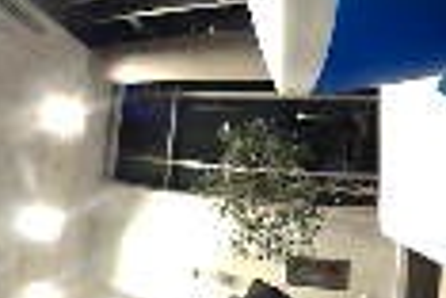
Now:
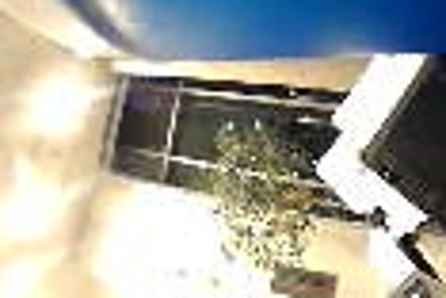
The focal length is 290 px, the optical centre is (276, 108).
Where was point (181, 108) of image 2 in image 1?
[178, 113]
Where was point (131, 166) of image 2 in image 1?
[133, 173]
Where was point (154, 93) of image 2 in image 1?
[150, 100]
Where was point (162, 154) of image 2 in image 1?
[163, 160]
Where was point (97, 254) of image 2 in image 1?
[108, 260]
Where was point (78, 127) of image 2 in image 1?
[78, 141]
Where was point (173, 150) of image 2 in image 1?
[174, 155]
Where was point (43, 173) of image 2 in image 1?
[48, 188]
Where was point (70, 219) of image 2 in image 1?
[78, 229]
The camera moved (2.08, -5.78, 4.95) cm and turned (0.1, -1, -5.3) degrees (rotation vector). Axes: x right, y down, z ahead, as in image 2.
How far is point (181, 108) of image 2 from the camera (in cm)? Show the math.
Match in image 1: (178, 113)
Lens distortion: small
Corrected for the turn = (178, 113) rotated by (-0.1, 1, 5.3) degrees = (184, 105)
Parallax in x = 184 - 181 = 3 px, too small to triangulate
Depth by eye: about 352.9 cm
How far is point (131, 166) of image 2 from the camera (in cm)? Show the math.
Match in image 1: (133, 173)
Lens distortion: too large to triangulate
Depth by eye: about 332.6 cm
